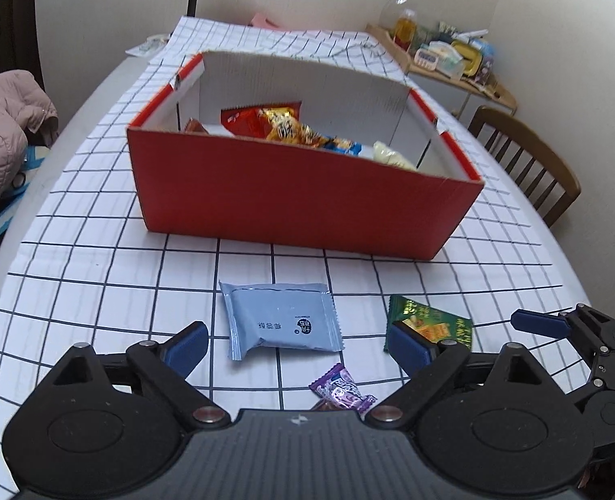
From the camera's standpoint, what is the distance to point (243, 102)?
0.356 m

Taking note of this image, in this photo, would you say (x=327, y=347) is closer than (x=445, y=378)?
No

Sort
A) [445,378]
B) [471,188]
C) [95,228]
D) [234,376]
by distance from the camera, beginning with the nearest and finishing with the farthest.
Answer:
[445,378], [234,376], [471,188], [95,228]

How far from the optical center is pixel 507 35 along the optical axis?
852 mm

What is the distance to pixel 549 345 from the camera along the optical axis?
25.9 cm

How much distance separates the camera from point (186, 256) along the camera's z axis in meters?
0.243

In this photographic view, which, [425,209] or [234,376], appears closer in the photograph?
[234,376]

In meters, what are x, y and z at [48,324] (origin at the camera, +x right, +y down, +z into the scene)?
(-0.207, 0.059, 0.171)

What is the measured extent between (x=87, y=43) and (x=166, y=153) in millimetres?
1069

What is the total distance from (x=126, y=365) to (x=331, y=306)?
0.569ft

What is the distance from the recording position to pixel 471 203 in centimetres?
23.0

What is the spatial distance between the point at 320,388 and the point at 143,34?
1150 millimetres

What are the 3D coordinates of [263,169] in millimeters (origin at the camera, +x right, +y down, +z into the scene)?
(-30, -54, 199)

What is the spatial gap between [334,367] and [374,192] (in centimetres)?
13.1

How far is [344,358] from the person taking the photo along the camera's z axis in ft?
0.710

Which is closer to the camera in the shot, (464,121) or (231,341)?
(231,341)

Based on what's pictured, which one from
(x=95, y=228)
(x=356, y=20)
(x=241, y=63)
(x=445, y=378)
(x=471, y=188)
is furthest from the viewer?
(x=356, y=20)

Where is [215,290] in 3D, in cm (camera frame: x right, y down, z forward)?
(-7.2, 3.2, 23.0)

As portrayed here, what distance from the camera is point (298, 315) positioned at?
0.214 m

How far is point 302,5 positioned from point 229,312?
1.097m

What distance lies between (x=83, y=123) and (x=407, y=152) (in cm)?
48.0

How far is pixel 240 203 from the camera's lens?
0.741ft

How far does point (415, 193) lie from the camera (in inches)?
8.53
